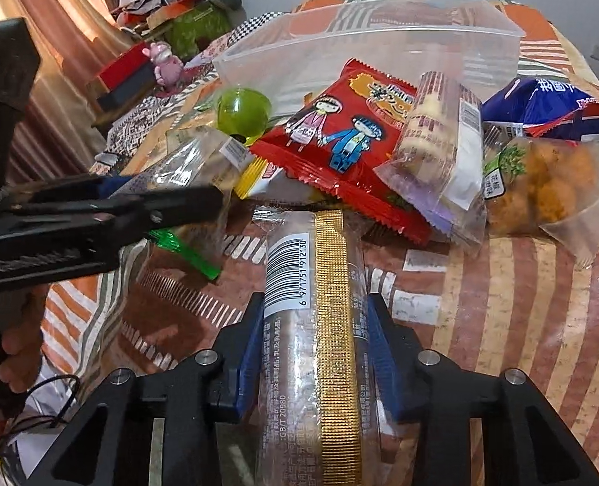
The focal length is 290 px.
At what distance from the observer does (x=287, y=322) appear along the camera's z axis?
9.3 centimetres

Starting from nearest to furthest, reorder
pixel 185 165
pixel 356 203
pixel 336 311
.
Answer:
pixel 336 311 → pixel 356 203 → pixel 185 165

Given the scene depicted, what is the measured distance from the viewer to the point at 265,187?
0.152m

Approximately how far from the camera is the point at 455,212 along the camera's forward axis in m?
0.101

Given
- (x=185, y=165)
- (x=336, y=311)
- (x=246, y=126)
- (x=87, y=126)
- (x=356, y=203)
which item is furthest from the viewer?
(x=87, y=126)

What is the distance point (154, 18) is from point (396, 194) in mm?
1760

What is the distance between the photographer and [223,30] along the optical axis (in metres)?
1.418

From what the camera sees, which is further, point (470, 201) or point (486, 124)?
point (486, 124)

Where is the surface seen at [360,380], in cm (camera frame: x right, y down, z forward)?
(1.8, 4.2, 8.2)

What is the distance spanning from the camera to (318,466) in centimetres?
6.6

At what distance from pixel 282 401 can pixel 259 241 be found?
0.283 ft

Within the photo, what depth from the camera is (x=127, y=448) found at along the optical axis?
1.88 inches

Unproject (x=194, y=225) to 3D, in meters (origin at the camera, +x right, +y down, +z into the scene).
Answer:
(-0.053, -0.009, 0.142)

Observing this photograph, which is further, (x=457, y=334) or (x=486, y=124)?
(x=486, y=124)

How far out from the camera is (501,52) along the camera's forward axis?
0.135 m

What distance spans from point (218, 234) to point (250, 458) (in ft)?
0.355

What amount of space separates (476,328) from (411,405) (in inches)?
1.99

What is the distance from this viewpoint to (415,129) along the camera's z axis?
0.113 metres

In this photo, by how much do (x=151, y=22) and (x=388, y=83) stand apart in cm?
171.3

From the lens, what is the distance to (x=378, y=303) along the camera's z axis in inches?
3.96

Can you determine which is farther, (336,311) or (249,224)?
(249,224)

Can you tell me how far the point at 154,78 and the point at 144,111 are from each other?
0.305 meters

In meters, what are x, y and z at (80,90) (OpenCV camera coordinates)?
(-1.281, -0.853, 1.182)
